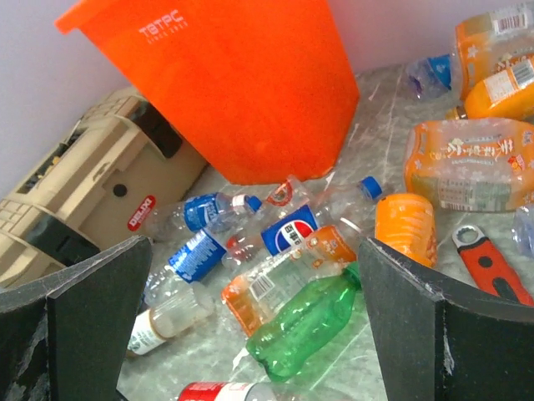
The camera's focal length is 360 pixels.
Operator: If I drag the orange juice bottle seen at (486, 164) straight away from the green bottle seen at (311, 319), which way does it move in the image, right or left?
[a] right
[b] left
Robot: a
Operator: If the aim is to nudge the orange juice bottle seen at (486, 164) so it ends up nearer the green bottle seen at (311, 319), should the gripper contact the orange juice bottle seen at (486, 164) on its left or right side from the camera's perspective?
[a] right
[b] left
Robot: a
